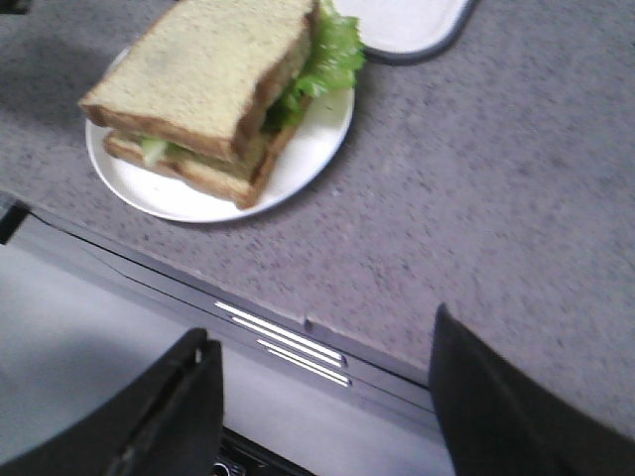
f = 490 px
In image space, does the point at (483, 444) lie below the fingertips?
yes

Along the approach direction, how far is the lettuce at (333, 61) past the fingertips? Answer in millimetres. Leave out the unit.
233

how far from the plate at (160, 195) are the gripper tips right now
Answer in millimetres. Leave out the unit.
243

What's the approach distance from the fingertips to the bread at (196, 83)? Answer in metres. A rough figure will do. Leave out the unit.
0.20

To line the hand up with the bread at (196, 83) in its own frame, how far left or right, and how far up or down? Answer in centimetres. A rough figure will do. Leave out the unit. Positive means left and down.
[7, -5]

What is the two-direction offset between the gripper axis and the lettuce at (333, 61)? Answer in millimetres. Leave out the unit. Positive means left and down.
[-8, -59]

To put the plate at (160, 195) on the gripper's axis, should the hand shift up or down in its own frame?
down

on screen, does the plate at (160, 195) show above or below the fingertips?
above

